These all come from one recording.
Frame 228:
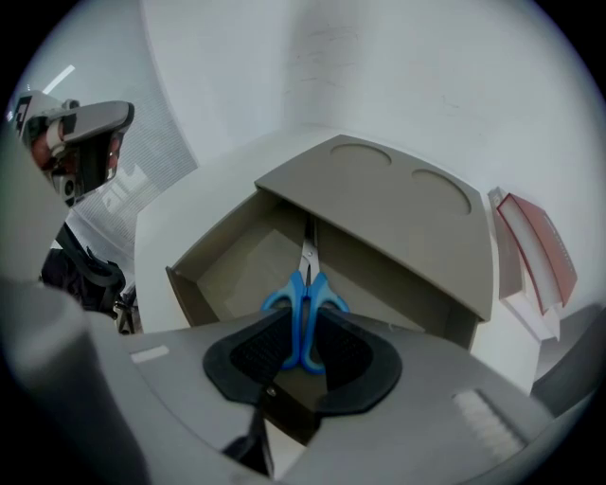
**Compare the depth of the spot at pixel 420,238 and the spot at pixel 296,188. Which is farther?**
The spot at pixel 296,188

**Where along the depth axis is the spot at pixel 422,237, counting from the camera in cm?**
9.6cm

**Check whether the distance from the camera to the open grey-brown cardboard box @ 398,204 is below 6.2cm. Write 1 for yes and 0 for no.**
0

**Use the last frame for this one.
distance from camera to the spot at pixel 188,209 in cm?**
21.6cm

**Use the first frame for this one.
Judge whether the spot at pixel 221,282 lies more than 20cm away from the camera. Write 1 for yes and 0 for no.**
0

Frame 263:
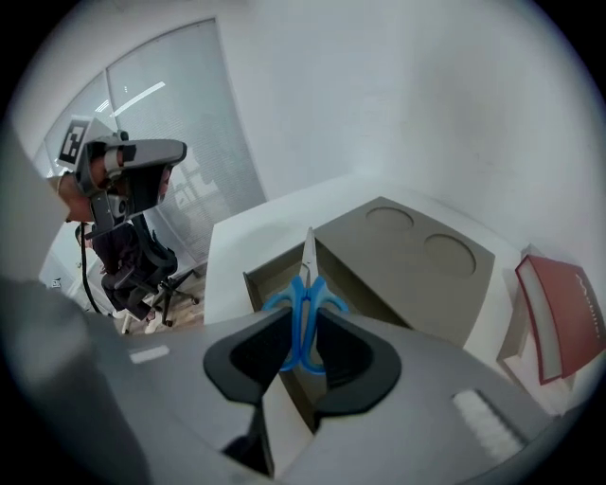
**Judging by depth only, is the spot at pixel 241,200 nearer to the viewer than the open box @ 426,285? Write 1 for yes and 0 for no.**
0

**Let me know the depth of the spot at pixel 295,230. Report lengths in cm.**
32.9cm

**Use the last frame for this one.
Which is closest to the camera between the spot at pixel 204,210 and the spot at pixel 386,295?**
The spot at pixel 386,295

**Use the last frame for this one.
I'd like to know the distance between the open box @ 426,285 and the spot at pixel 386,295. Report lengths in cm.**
5.1cm

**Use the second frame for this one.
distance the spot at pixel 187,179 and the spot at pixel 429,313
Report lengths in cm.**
162.1cm

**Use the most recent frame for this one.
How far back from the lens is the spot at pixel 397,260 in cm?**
16.2cm

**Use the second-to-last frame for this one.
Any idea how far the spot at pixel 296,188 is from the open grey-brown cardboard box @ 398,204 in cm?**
9.6cm

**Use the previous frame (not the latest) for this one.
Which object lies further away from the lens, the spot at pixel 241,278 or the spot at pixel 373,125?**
The spot at pixel 373,125

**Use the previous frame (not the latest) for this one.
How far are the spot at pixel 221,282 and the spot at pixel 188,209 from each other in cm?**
18.1cm

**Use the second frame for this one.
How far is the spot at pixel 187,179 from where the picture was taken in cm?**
102.4cm

